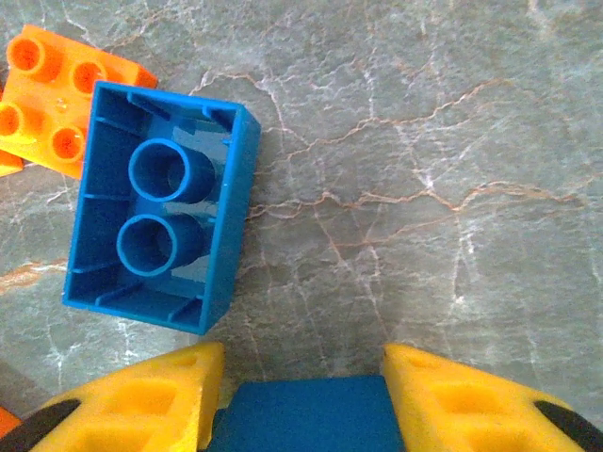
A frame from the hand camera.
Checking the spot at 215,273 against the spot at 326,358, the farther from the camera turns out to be the spot at 326,358.
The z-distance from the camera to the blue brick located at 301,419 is 80 millimetres.
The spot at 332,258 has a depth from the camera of 96 millimetres.
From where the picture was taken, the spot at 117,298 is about 84 millimetres away.
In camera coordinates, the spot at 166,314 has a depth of 81 millimetres.
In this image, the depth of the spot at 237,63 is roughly 95 millimetres.
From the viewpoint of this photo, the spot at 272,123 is 95 millimetres away.
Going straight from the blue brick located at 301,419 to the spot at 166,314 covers 38 millimetres.
